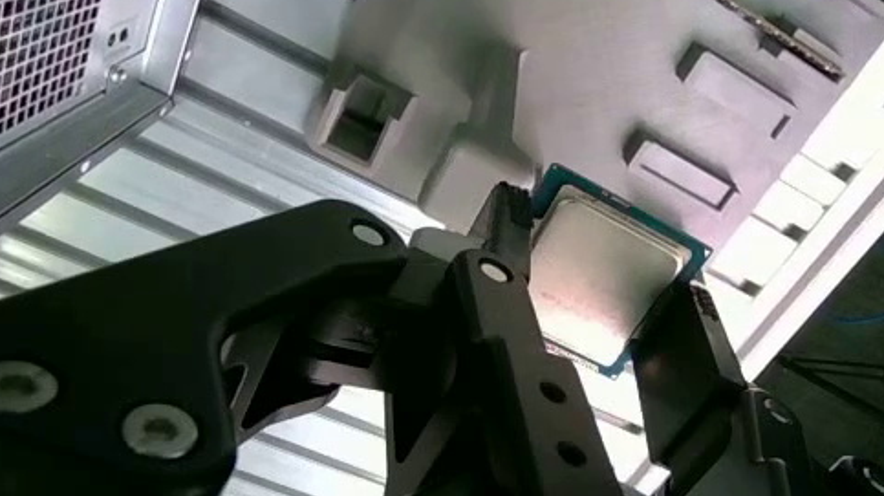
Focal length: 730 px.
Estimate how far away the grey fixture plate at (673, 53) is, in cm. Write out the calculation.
True size ≈ 22.1 cm
Endpoints: (356, 5), (850, 80)
Apparent size = √((850 − 356)² + (80 − 5)²) = 500 px
Depth = focal length × true size / apparent size = 730 × 22.1 / 500 = 32.3 cm
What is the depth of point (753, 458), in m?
0.105
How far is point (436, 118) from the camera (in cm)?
34.9
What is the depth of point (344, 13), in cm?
32.8
